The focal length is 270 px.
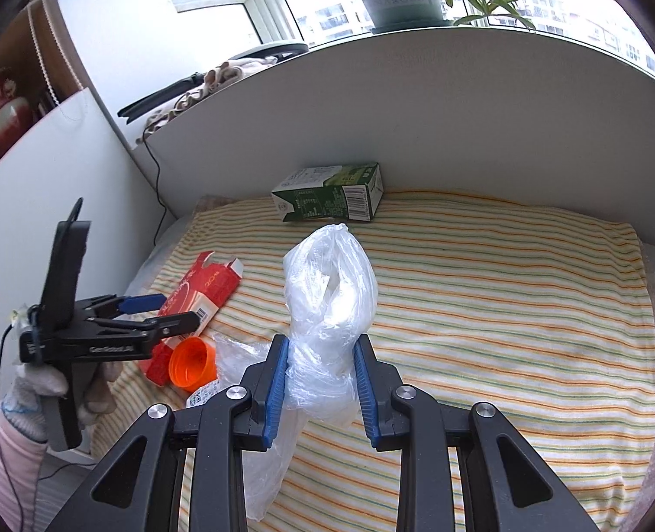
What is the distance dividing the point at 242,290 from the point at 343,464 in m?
0.18

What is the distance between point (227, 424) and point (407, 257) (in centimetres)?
18.5

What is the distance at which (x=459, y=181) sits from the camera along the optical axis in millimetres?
234

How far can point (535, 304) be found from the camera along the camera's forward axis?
145 millimetres

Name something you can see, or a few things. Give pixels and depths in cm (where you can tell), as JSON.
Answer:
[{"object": "white back panel", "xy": [456, 115], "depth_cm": 18.6}, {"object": "bunched clear plastic bag", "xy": [330, 298]}, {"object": "green-and-white milk carton", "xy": [330, 193], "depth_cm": 24.8}]

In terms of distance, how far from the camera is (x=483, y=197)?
0.23 m

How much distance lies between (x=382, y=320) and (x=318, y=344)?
80mm

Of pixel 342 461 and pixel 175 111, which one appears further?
pixel 175 111

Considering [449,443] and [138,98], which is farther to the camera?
[138,98]

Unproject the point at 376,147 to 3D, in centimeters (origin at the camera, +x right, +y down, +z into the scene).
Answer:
(5.0, -12.0, 24.7)

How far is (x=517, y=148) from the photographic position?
17.8 cm

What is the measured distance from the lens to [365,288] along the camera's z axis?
135 mm

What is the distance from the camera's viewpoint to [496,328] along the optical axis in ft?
0.48

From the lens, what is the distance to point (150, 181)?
0.45m

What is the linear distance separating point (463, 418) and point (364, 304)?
74 mm

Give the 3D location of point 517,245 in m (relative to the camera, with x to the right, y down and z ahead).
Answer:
(0.158, -0.018, 0.181)

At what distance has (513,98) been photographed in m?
0.15
